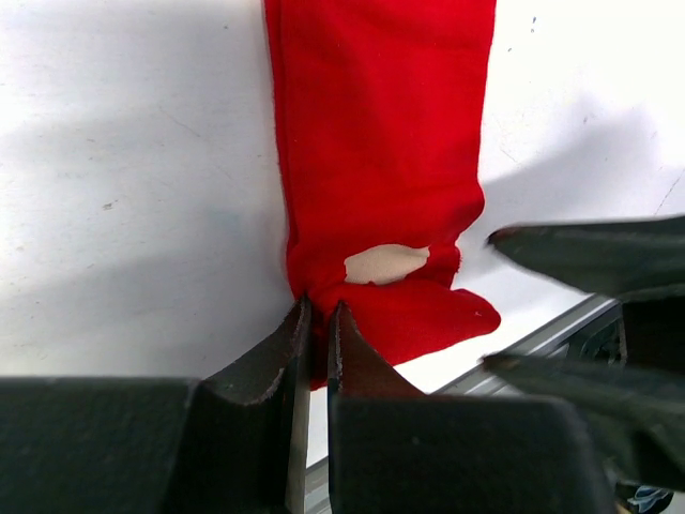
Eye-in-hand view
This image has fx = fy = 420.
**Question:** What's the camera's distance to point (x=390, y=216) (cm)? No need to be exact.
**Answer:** ~15 centimetres

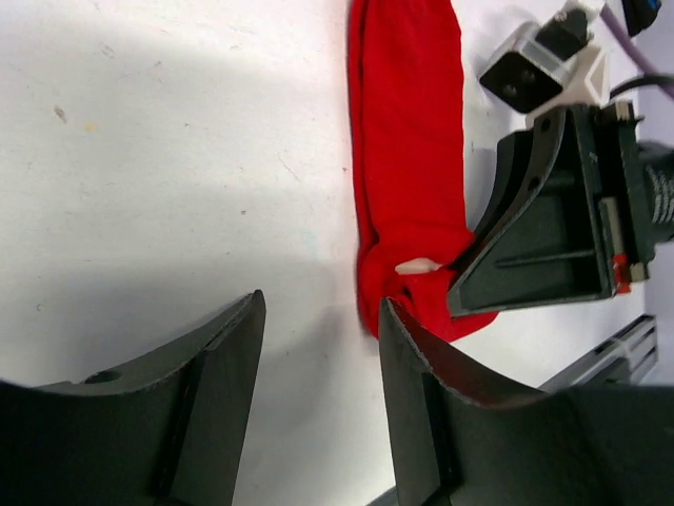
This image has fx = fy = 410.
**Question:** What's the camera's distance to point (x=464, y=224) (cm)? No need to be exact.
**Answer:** ~24 centimetres

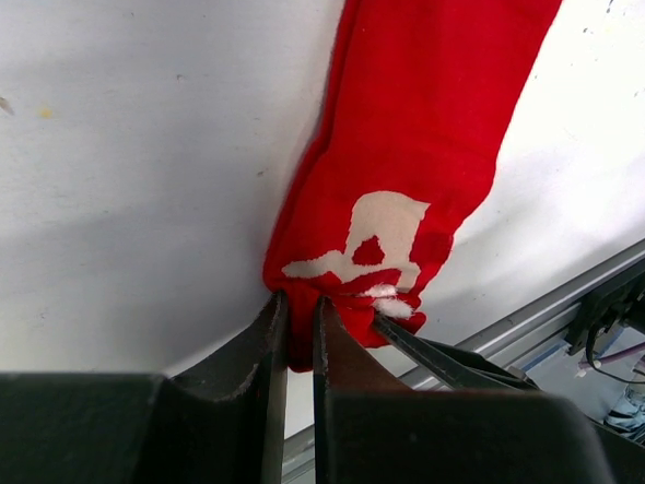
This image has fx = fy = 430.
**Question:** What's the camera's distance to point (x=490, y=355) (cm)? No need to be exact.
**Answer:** ~30 centimetres

